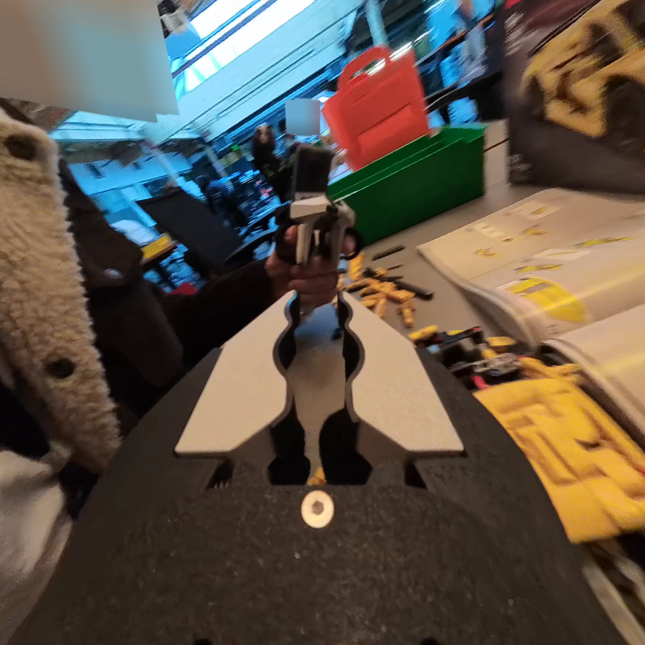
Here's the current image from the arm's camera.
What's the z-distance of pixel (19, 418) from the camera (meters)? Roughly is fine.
Around 0.19 meters
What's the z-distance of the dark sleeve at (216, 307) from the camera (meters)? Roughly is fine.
Around 0.40 meters
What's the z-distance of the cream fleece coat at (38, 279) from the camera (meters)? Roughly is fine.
Around 0.18 meters
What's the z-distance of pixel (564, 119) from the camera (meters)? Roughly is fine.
Around 0.33 meters
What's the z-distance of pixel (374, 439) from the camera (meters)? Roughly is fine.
Around 0.07 meters
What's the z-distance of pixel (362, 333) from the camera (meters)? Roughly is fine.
Around 0.10 meters
